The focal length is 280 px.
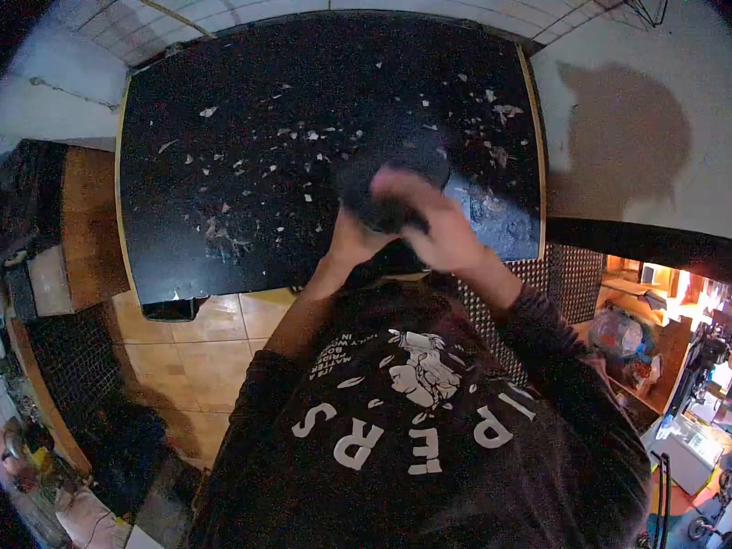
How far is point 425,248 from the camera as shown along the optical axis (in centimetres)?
30.4

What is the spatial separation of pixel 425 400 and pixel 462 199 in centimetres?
38.9

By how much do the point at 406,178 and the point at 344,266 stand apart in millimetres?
179

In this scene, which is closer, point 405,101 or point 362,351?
point 362,351

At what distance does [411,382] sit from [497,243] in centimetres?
39.4

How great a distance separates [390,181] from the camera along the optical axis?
12.17 inches

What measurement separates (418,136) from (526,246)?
1.055 ft

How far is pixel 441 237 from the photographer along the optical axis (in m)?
0.300

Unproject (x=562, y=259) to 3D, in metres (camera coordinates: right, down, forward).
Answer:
(1.279, -0.109, 1.509)

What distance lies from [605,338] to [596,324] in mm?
167

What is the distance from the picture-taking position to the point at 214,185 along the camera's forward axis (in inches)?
17.06

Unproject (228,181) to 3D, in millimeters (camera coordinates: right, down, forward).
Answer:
(-244, -164, 435)

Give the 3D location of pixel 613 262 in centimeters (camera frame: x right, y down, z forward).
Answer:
(195.9, -11.1, 158.7)

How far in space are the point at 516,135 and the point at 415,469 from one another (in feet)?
1.949

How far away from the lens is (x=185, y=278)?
474 mm

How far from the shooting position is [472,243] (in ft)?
1.031

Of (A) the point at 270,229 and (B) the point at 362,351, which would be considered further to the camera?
(A) the point at 270,229

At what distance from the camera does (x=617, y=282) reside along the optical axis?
5.378 ft

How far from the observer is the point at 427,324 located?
355mm

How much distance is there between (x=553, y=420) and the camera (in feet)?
0.839
